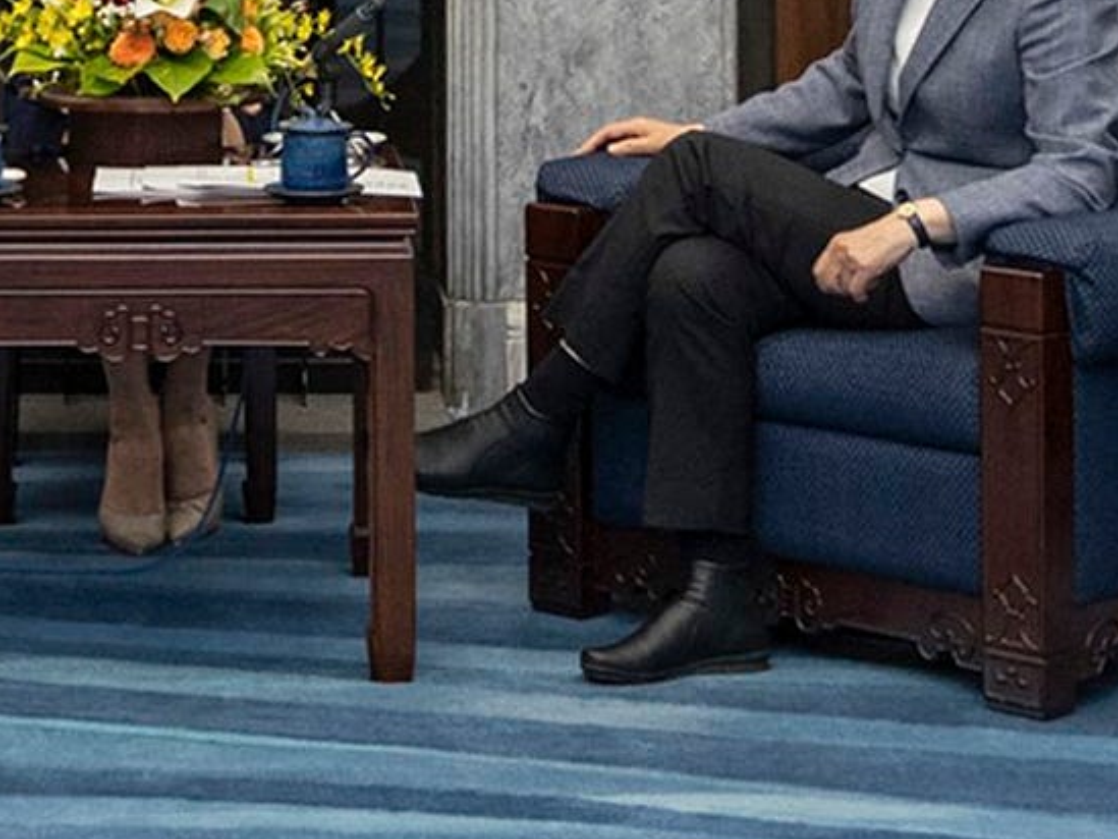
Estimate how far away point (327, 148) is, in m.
4.04
